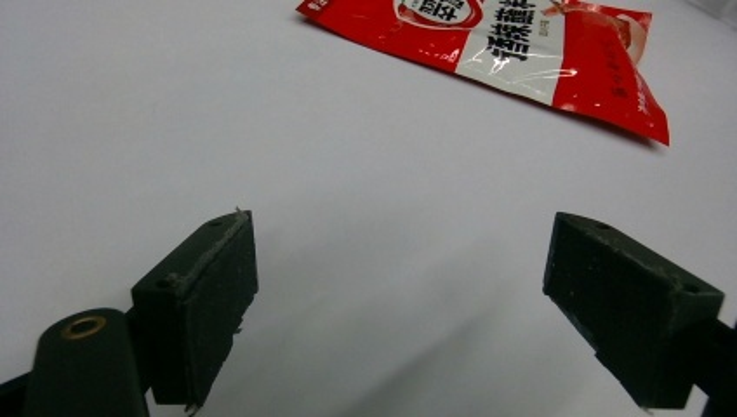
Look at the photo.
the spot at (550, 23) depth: 10 in.
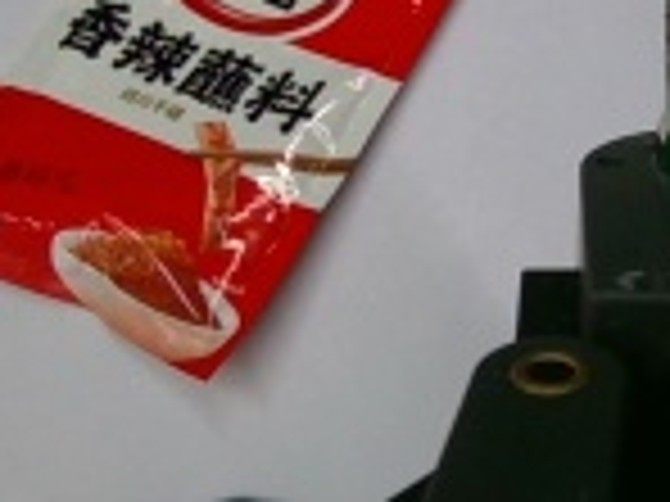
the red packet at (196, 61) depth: 15 in.
